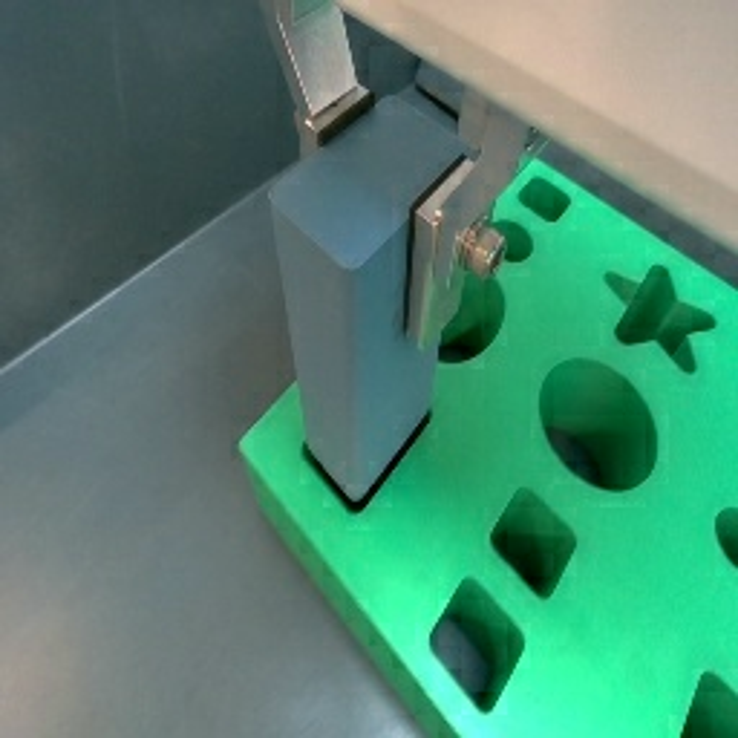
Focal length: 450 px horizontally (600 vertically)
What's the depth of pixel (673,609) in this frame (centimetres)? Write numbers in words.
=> seventeen centimetres
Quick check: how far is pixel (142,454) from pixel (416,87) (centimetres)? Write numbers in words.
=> thirty-three centimetres
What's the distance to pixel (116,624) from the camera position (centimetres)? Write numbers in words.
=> twenty-one centimetres
